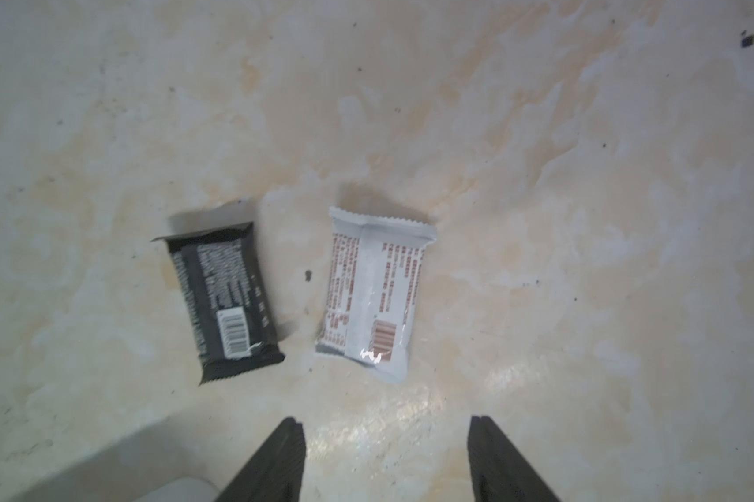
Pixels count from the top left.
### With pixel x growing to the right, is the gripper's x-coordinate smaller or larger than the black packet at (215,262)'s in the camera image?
larger

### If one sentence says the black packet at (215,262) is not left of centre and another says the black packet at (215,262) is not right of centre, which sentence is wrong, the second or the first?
the first

